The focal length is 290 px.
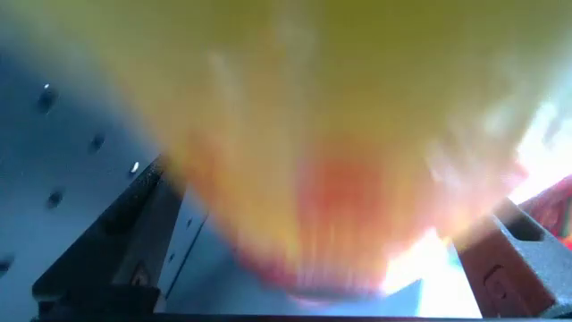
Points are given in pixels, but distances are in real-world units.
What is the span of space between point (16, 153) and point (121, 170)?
0.042 metres

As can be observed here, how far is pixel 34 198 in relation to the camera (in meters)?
0.095

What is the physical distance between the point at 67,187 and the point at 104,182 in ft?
0.053

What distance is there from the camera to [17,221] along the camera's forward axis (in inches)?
3.63

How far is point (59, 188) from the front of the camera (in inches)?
4.06

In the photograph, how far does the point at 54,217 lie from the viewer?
103 mm

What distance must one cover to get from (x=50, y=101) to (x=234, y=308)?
153 millimetres

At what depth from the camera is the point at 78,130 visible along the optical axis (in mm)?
106

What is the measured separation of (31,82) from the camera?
0.089 metres

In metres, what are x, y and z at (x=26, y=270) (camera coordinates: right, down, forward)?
(-0.087, 0.036, 0.098)

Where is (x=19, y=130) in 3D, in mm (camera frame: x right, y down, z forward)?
(-80, -10, 87)

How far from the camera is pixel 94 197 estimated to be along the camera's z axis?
0.118 m

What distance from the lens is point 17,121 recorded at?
87 millimetres

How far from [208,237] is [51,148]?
12.5 centimetres

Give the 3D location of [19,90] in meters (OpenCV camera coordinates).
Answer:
(-0.078, -0.022, 0.086)

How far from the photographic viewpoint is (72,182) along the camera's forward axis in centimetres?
10.8
